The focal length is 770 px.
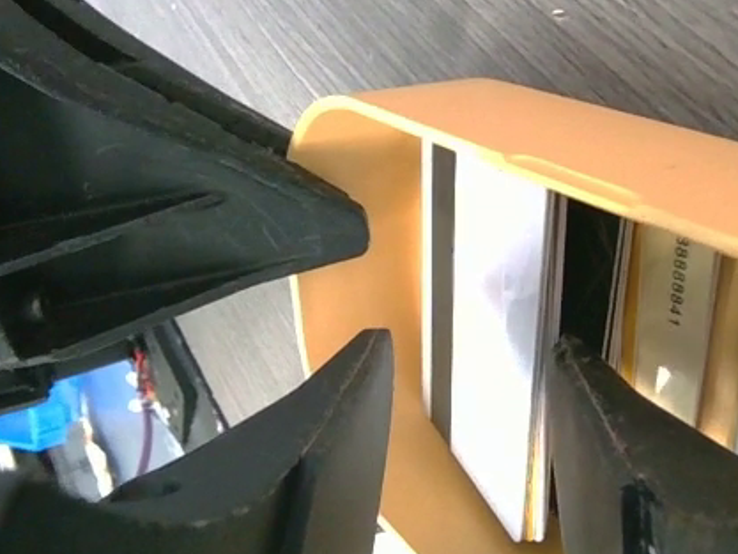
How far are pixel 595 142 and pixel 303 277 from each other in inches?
3.68

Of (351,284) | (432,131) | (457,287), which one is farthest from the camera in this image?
(351,284)

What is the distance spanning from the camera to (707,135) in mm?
113

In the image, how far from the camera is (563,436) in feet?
0.385

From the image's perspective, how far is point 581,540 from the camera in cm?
10.0

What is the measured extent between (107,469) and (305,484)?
0.969 meters

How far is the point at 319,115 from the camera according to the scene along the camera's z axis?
157 mm

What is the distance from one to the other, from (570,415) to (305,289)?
91mm

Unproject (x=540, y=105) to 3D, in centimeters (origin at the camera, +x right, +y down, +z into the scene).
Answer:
(3.1, -3.1, 13.4)

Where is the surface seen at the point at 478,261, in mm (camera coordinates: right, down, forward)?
(22, -3, 150)

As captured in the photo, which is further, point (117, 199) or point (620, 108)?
point (117, 199)

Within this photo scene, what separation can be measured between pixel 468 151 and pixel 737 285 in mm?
48

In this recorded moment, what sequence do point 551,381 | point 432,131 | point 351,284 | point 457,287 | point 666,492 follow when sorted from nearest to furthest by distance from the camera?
point 666,492, point 432,131, point 551,381, point 457,287, point 351,284

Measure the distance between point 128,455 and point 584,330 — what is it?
75.2cm

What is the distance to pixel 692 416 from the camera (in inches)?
5.03

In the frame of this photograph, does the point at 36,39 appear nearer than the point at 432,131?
No

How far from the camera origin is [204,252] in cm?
17.8

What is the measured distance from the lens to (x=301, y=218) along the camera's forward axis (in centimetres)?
17.7

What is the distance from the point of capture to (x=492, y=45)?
168 millimetres

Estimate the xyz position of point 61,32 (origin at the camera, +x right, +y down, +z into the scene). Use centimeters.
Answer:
(-6.0, -4.9, 16.0)

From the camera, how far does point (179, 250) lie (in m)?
0.177

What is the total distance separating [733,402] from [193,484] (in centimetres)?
8.8
